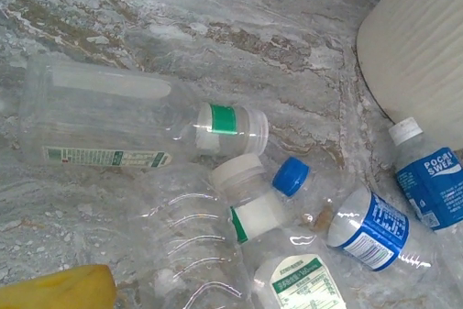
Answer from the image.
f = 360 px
[request] Going 3.2 inches along the direction the fingers point: short of the bottle at pixel (84, 115) still?
[reply] Yes.
[request] How far sideways must you move the gripper to be aligned with the bottle at pixel (84, 115)? Answer in inches. Roughly is fine. Number only. Use signs: + is left.
[reply] +5
